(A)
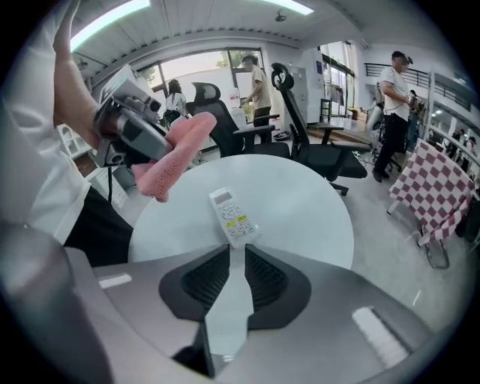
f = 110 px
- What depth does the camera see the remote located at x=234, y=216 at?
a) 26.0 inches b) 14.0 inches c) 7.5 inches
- c) 7.5 inches
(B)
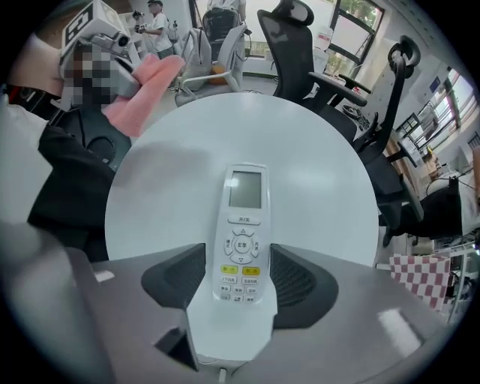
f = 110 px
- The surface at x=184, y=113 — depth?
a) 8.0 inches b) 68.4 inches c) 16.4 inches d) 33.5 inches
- a) 8.0 inches
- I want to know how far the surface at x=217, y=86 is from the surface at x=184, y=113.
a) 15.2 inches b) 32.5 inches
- b) 32.5 inches
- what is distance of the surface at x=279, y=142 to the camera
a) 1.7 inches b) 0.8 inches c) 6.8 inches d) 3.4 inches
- c) 6.8 inches
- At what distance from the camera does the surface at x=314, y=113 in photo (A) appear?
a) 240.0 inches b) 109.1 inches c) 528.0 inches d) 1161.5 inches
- b) 109.1 inches
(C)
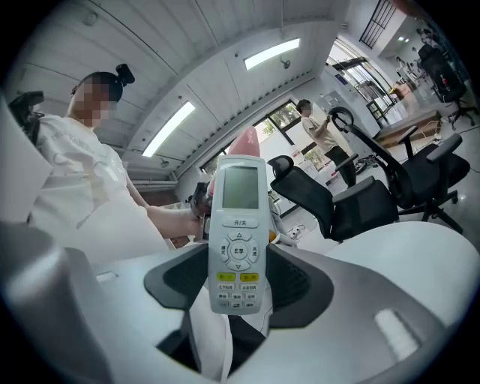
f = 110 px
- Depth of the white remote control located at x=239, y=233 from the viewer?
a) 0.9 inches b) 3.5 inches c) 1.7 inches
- b) 3.5 inches
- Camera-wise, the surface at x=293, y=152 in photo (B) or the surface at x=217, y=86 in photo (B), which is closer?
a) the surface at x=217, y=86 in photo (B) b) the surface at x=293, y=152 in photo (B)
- b) the surface at x=293, y=152 in photo (B)
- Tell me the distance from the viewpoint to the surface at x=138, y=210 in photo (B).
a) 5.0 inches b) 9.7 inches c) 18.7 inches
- a) 5.0 inches
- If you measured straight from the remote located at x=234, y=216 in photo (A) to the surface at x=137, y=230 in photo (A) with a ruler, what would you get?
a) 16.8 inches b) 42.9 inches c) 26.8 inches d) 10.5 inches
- d) 10.5 inches
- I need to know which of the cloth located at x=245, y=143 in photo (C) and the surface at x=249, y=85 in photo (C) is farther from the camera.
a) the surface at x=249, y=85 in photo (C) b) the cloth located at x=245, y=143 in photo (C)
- a) the surface at x=249, y=85 in photo (C)
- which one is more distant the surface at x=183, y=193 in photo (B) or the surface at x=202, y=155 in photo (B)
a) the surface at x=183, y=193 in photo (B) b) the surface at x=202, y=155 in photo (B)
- b) the surface at x=202, y=155 in photo (B)
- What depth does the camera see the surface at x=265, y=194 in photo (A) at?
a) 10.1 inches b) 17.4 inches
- a) 10.1 inches
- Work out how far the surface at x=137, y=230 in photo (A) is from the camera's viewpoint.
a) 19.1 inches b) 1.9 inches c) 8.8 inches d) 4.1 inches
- c) 8.8 inches
